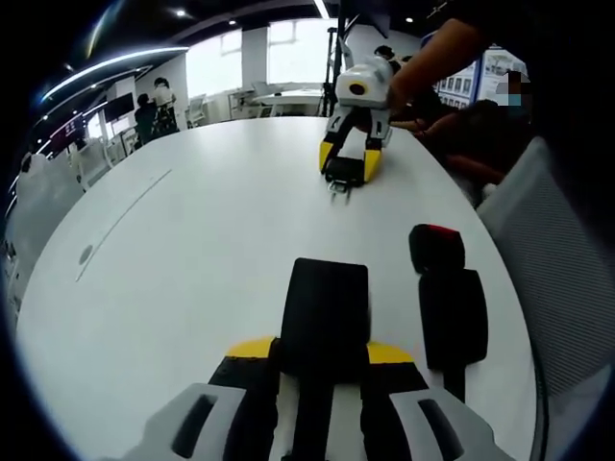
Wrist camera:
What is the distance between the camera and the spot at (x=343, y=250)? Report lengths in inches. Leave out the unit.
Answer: 7.3
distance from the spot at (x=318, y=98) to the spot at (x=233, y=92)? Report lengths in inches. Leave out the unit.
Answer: 117.9
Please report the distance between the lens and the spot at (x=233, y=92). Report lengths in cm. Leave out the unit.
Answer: 302.8
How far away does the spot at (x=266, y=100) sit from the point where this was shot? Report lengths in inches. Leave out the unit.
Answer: 58.0
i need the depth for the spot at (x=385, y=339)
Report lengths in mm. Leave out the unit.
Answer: 128
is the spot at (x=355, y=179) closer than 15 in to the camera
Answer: Yes.
